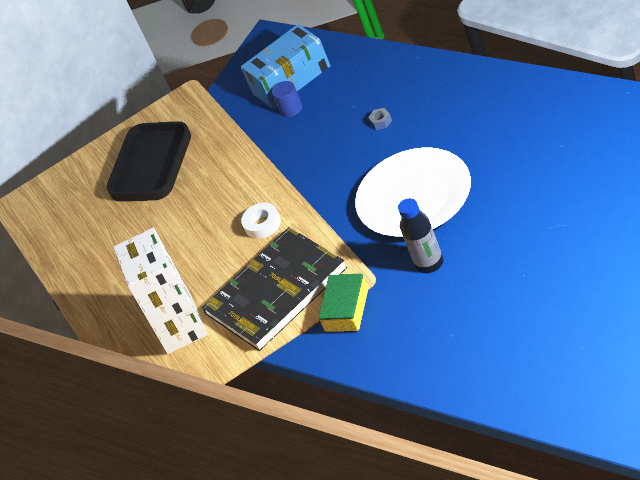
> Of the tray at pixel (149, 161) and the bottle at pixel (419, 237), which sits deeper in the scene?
tray
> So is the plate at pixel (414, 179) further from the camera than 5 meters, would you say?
no
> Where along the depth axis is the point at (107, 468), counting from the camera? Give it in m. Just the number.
2.41
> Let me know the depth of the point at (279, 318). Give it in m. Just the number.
2.72
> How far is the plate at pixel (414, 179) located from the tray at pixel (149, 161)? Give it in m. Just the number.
0.50
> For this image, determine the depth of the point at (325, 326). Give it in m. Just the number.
2.68
